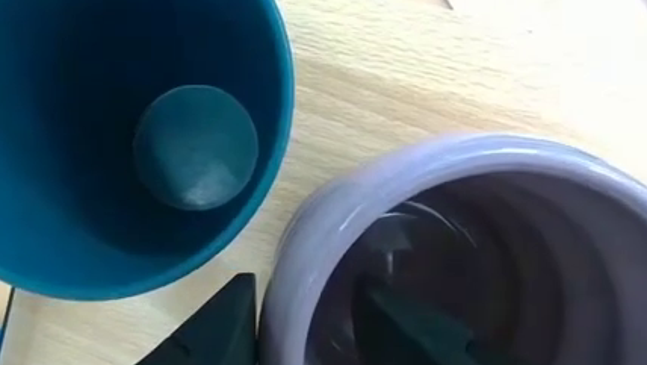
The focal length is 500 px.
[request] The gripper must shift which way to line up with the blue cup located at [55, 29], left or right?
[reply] left
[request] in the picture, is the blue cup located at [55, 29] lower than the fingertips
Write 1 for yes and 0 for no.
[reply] 0
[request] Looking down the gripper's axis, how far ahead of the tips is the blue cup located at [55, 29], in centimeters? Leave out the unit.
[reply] 3.7
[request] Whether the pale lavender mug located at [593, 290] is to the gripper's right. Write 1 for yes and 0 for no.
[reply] 1
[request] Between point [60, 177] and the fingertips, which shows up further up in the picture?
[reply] point [60, 177]
